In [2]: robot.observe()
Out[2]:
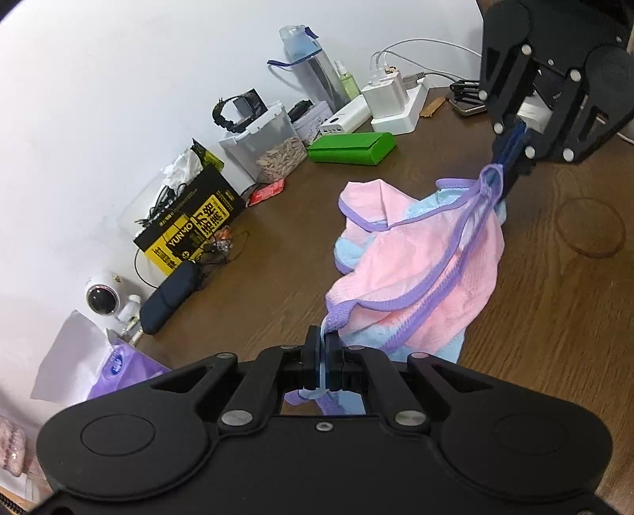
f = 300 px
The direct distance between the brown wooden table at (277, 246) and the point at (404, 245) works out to 0.21 m.
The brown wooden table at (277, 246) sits 0.39 m from the camera.
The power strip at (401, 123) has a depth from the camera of 0.42 m.
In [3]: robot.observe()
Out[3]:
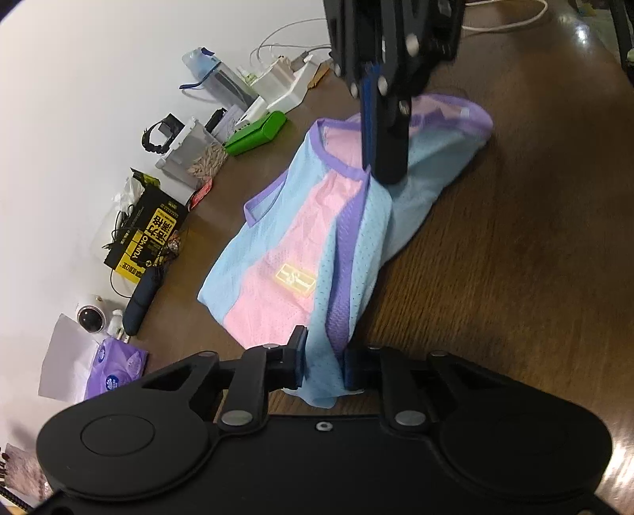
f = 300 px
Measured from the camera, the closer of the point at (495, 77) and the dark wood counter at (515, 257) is the dark wood counter at (515, 257).
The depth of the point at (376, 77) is 0.11 m.
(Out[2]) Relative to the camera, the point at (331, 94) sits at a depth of 0.60 m.
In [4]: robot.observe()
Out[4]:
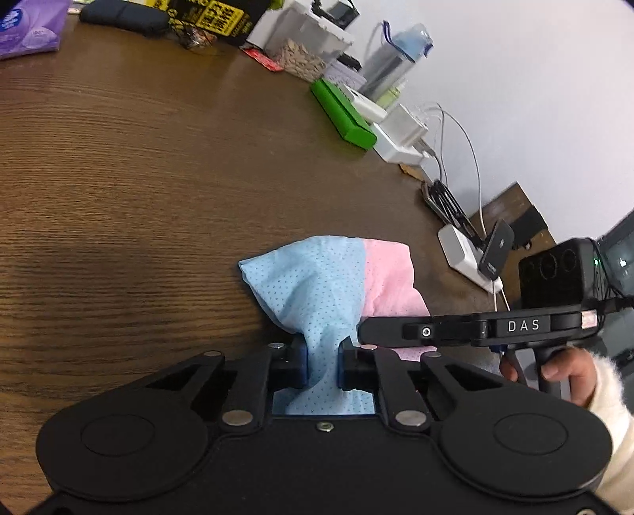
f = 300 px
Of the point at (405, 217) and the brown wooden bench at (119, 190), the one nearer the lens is the brown wooden bench at (119, 190).
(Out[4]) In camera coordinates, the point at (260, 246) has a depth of 0.19 m.
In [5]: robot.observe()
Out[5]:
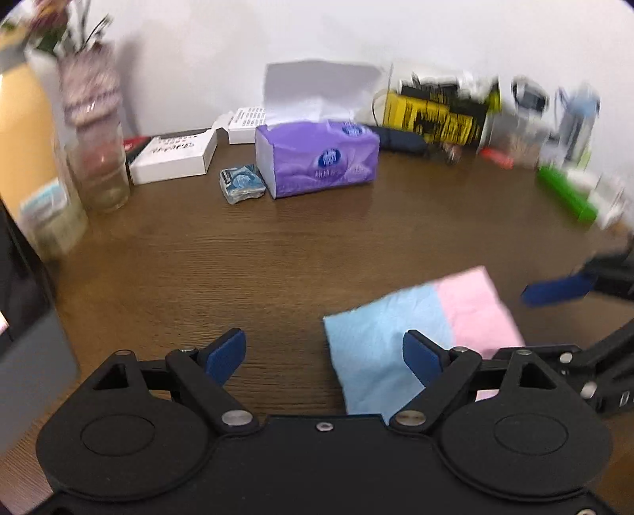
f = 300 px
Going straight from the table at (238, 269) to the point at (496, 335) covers 0.22 m.
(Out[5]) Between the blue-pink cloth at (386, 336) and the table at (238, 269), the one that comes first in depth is the blue-pink cloth.
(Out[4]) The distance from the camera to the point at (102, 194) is 0.13 m.
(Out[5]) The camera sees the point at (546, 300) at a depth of 0.18 m.
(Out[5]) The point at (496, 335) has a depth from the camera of 0.18 m.
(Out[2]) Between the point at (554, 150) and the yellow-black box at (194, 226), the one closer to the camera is the point at (554, 150).
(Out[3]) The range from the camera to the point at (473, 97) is 0.21 m.
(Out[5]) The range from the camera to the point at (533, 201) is 0.41 m.
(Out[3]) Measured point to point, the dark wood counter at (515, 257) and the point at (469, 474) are 0.13 m apart.
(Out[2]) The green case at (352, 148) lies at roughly 0.41 m from the camera.
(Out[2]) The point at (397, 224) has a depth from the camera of 0.25 m.
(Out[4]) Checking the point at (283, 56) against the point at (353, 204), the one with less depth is the point at (353, 204).
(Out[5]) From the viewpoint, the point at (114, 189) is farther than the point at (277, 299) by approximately 0.08 m.
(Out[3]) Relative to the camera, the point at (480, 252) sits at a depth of 0.15 m.
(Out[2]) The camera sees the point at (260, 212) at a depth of 0.49 m.
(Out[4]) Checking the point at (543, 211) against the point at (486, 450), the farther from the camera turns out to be the point at (543, 211).
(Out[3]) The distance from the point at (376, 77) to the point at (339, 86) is 0.36 m.
